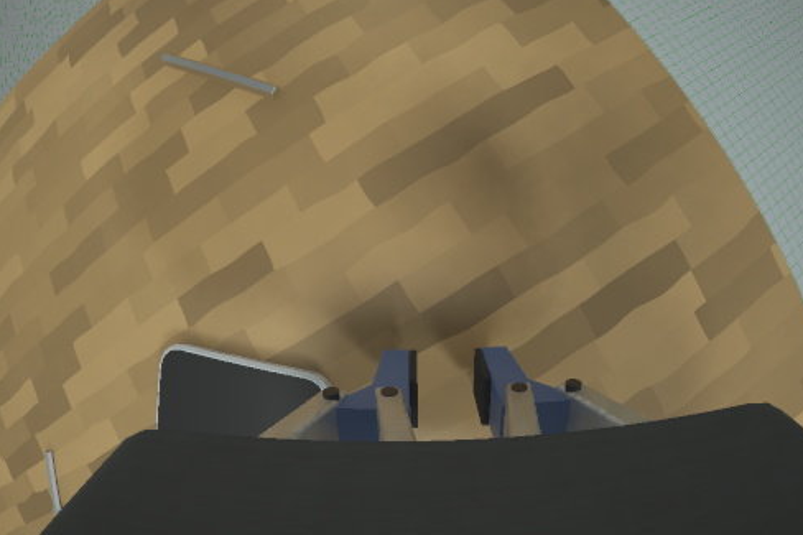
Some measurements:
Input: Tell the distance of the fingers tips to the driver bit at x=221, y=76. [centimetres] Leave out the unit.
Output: 15.4
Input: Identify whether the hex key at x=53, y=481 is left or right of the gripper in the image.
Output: left
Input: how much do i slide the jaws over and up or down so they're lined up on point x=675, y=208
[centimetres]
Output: 8.9 right, 5.4 up
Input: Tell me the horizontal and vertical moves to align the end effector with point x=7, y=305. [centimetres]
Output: 24.3 left, 0.0 up
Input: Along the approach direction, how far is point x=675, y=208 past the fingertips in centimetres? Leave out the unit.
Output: 1.8
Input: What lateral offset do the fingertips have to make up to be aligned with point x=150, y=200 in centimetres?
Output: 12.9 left
